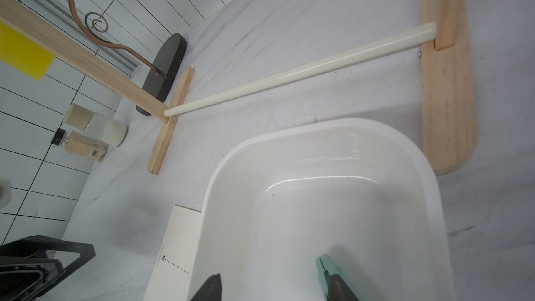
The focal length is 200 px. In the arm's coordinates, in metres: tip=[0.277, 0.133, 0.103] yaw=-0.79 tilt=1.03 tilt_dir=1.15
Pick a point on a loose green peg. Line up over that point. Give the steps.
Loose green peg: at (323, 265)
Spot straight below the gripper: (321, 283)
Error right in the image ≈ 0.003 m
Error up in the image ≈ 0.011 m
Image right, in the arm's axes = (cos(yaw), sin(yaw)) = (cos(-0.79), sin(-0.79)) = (0.704, -0.710)
Image up, in the arm's axes = (-sin(yaw), cos(yaw)) = (0.710, 0.704)
Move = error right × image right + error up × image up = 0.003 × (0.704, -0.710) + 0.011 × (0.710, 0.704) = (0.010, 0.006) m
Goal = tip + move = (0.277, 0.133) + (0.010, 0.006) = (0.287, 0.139) m
Distance to move = √(0.010² + 0.006²) = 0.012 m
Lined up before moving (within 0.02 m)? 0.012 < 0.02, so yes
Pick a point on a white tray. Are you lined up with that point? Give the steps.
White tray: at (213, 185)
Spot straight below the gripper: (321, 283)
Error right in the image ≈ -0.077 m
Error up in the image ≈ 0.072 m
Image right, in the arm's axes = (cos(yaw), sin(yaw)) = (cos(-0.79), sin(-0.79)) = (0.704, -0.710)
Image up, in the arm's axes = (-sin(yaw), cos(yaw)) = (0.710, 0.704)
Move = error right × image right + error up × image up = -0.077 × (0.704, -0.710) + 0.072 × (0.710, 0.704) = (-0.003, 0.105) m
Goal = tip + move = (0.277, 0.133) + (-0.003, 0.105) = (0.274, 0.238) m
Distance to move = √((-0.003)² + 0.105²) = 0.105 m
Lined up (within 0.02 m)? 0.105 ≥ 0.02, so no
